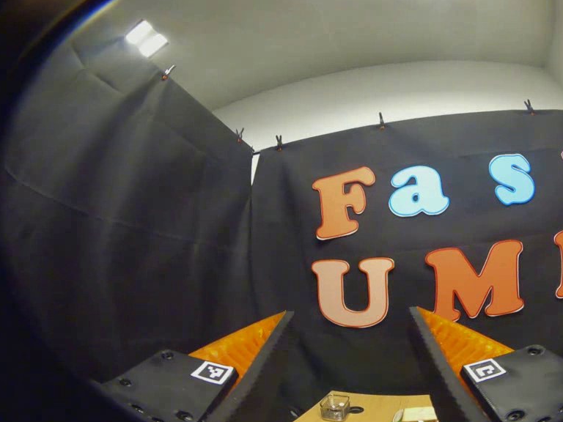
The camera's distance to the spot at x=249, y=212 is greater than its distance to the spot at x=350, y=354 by 0.433 meters.
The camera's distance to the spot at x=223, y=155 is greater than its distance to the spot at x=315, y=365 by 0.298 meters.
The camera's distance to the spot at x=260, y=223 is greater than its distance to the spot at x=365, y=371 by 0.422 meters.
